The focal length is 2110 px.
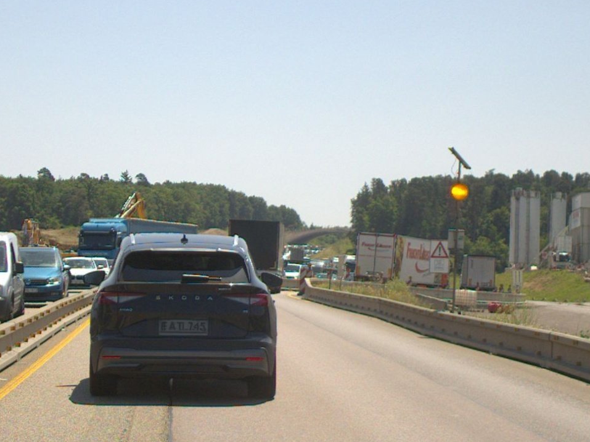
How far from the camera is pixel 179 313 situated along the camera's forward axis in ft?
62.6

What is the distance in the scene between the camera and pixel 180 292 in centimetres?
1910

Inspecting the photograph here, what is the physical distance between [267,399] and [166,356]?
6.41ft

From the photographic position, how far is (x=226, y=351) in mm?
19092

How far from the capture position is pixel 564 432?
1802 cm

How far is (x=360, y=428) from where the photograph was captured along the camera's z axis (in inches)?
697

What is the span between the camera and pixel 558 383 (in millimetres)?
25775

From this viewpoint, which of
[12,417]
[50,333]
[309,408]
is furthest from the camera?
[50,333]

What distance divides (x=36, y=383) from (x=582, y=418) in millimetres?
6100

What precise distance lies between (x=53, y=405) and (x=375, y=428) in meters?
3.40

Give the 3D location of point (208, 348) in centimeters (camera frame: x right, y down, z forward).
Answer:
(-78, 115, 1907)

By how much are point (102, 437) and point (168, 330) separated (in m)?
2.82

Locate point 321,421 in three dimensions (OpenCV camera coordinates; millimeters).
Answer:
(229, 1729, 18343)

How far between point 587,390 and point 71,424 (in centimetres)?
875

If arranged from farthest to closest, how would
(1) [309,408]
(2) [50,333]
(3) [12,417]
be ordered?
(2) [50,333], (1) [309,408], (3) [12,417]

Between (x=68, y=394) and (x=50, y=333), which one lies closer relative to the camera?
(x=68, y=394)

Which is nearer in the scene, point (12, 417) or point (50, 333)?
point (12, 417)

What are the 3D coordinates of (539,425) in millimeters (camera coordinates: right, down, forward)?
(2179, 1810, 18938)

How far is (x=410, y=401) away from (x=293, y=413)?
229cm

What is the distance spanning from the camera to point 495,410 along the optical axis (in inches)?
813

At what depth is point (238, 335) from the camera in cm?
1918

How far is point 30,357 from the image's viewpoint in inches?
1038
